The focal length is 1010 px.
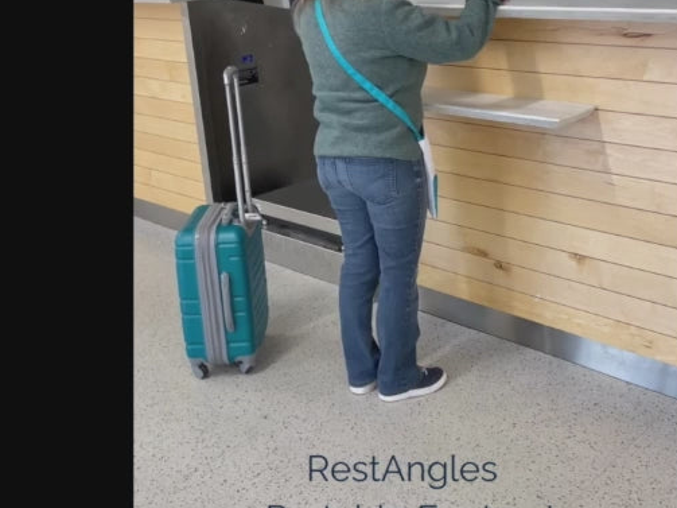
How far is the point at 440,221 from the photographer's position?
9.78 feet

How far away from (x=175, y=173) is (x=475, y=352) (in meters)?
1.67

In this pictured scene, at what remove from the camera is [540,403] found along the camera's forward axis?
2562 millimetres

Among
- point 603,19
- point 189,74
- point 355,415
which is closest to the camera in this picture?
point 603,19

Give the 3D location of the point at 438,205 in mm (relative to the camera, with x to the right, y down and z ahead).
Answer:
(270, -131, 2724)

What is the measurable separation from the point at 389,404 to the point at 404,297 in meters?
0.29

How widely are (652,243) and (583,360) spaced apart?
1.58ft

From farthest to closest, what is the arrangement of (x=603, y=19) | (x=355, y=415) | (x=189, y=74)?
(x=189, y=74)
(x=355, y=415)
(x=603, y=19)

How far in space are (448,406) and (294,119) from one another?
1.35 m

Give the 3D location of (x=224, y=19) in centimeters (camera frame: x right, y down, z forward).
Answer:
(-41, -83, 358)

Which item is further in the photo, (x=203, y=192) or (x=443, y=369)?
(x=203, y=192)

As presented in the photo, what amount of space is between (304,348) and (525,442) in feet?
2.76

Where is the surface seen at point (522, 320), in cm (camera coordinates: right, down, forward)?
(53, 19, 288)

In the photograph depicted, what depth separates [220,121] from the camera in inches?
146

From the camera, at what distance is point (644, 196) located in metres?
2.37

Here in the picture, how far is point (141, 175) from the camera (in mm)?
4240

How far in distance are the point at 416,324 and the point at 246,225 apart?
1.93 ft

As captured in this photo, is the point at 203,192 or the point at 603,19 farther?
the point at 203,192

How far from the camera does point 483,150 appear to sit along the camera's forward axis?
9.08 feet

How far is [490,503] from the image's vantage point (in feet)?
6.97

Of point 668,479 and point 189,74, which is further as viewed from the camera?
point 189,74

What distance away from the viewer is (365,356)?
105 inches

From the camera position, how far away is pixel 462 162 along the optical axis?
285 centimetres
